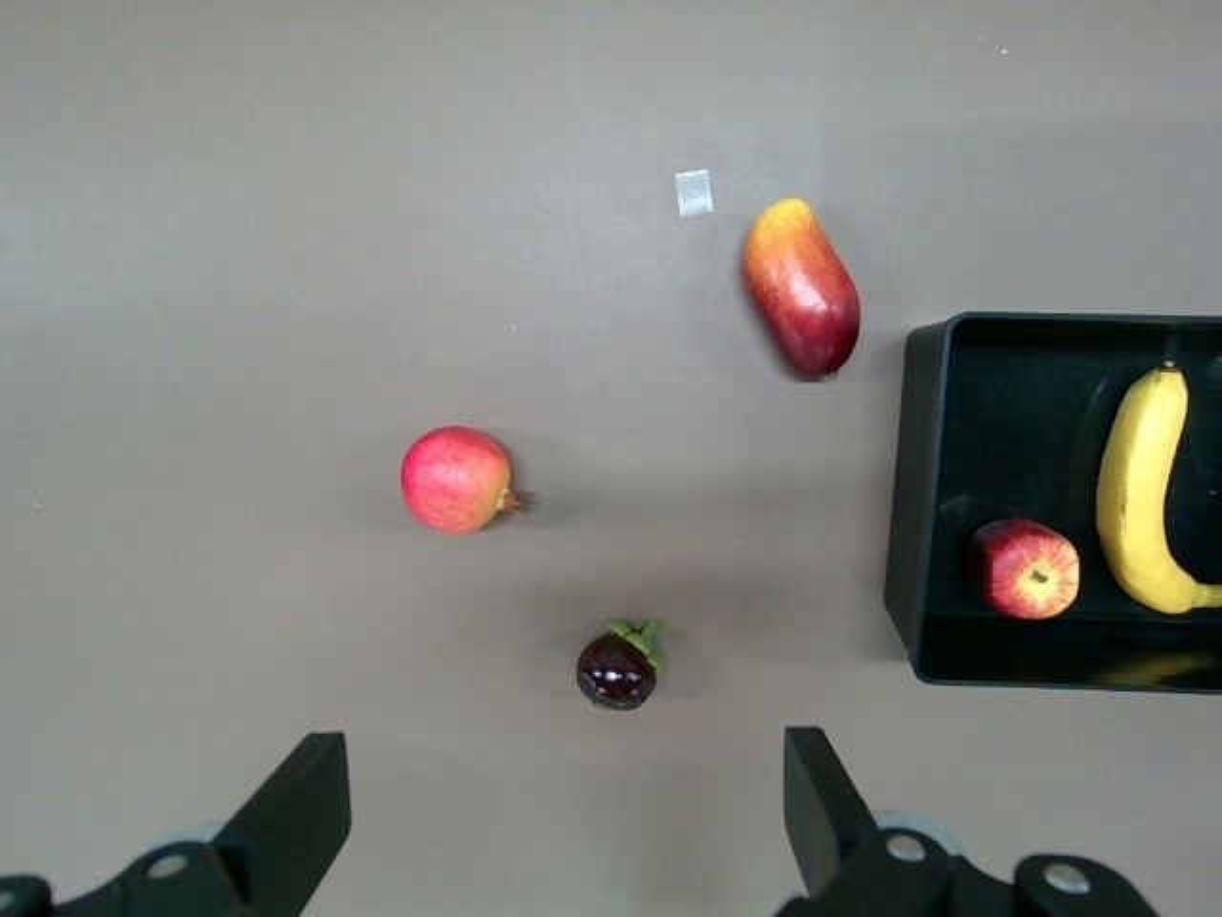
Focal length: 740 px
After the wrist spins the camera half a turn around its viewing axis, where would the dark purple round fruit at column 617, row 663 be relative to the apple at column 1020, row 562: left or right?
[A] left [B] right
B
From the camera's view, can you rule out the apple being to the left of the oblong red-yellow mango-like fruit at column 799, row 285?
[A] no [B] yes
B
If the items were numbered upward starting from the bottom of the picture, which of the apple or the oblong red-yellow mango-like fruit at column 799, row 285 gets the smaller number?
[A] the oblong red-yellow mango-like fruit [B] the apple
B
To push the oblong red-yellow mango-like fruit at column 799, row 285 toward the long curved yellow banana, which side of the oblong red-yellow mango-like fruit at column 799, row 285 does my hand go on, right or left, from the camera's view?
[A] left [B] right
A
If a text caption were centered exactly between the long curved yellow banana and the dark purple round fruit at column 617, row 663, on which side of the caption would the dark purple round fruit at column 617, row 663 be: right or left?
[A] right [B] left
B
